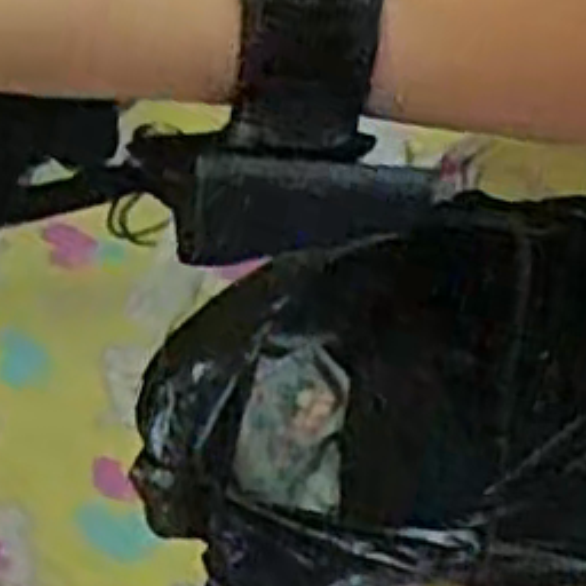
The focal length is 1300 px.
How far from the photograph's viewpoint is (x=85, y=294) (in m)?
1.16

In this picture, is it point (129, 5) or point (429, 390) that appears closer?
point (129, 5)

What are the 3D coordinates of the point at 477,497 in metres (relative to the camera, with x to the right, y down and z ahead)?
(0.128, 0.143, 0.897)

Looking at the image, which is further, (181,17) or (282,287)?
(282,287)

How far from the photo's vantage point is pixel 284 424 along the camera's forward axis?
0.85 metres

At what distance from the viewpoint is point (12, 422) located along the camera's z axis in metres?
1.09

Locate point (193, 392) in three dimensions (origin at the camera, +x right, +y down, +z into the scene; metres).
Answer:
(-0.059, 0.059, 0.787)

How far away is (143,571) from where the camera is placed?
95.6 centimetres

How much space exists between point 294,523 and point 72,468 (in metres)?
0.27

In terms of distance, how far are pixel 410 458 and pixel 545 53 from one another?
0.58 metres

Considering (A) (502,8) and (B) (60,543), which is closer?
(A) (502,8)

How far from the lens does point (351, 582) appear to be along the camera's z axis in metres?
0.84

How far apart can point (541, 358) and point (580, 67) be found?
20.46 inches

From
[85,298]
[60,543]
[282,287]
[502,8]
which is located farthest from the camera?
[85,298]

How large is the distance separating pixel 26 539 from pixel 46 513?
0.077ft

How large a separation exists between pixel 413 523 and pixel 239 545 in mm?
143

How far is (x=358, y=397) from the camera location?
2.892 ft

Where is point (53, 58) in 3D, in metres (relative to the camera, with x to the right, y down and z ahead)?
(-0.061, -0.060, 0.342)

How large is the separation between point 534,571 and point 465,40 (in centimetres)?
58.4

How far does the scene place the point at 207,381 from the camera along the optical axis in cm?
79.1

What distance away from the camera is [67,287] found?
116.2 centimetres

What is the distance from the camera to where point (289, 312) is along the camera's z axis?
85.4 centimetres

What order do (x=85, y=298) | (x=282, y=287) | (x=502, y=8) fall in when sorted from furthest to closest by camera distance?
(x=85, y=298)
(x=282, y=287)
(x=502, y=8)
